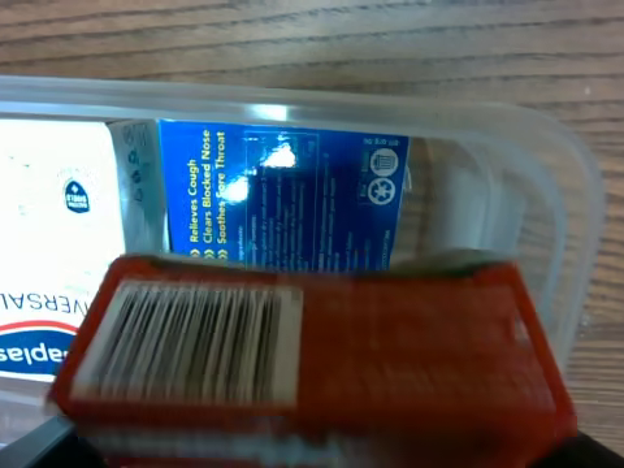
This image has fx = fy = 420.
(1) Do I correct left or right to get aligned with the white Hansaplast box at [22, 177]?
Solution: left
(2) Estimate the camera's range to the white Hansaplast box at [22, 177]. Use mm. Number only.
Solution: 142
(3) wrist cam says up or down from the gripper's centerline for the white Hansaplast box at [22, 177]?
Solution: up
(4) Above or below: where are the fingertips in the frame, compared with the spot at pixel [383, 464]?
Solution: above
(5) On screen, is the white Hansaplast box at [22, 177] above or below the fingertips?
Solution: above
